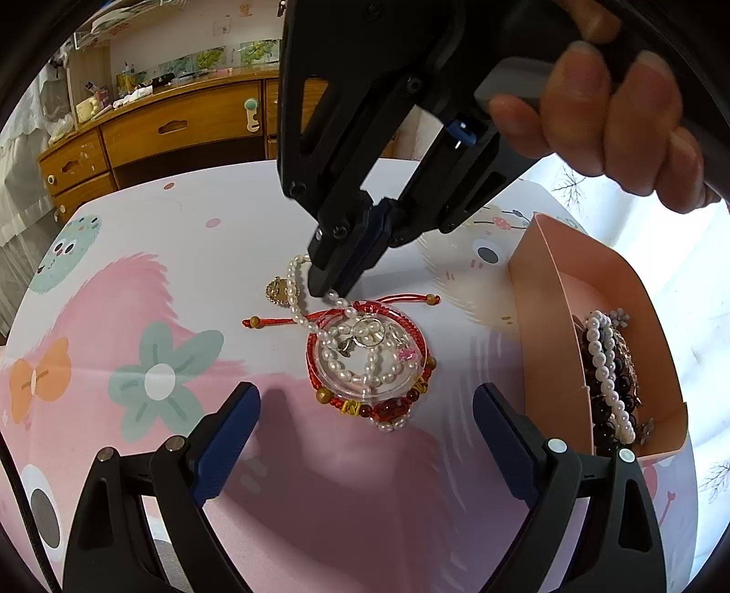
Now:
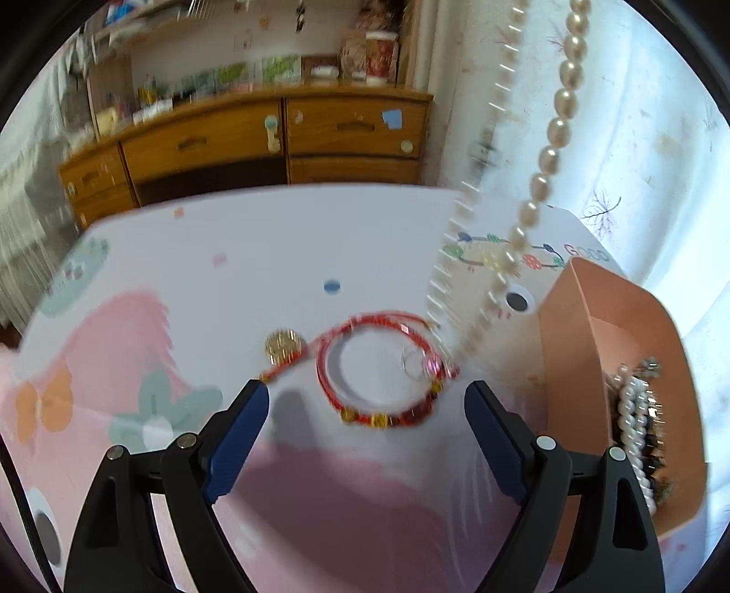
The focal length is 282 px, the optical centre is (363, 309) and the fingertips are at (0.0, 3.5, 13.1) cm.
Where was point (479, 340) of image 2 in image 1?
[455, 284]
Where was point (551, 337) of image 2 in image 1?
[522, 286]
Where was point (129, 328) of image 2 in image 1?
[127, 290]
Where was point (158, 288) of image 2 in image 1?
[154, 252]
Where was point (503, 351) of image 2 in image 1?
[478, 295]
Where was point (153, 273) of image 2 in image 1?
[148, 240]
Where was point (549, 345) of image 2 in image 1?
[520, 292]
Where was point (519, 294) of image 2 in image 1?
[489, 249]
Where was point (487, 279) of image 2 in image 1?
[460, 236]
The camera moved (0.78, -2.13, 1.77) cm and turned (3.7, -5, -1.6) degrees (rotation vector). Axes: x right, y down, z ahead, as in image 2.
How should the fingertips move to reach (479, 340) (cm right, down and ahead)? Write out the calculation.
Same point in image 1: (455, 284)
Lens distortion: too large to triangulate
Estimated depth ≈ 15.6 cm
Right of the camera ≈ 6.9 cm
Down from the camera ≈ 1.8 cm
From the fingertips = (right, down, depth) − fingertips = (6.9, 1.8, 15.6) − (0.0, 3.5, 13.1) = (6.9, -1.7, 2.5) cm
Between the fingers? no
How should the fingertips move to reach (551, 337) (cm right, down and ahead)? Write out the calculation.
Same point in image 1: (522, 286)
Lens distortion: too large to triangulate
Estimated depth ≈ 14.6 cm
Right of the camera ≈ 11.7 cm
Down from the camera ≈ 1.7 cm
From the fingertips = (right, down, depth) − fingertips = (11.7, 1.7, 14.6) − (0.0, 3.5, 13.1) = (11.7, -1.8, 1.5) cm
Between the fingers? no
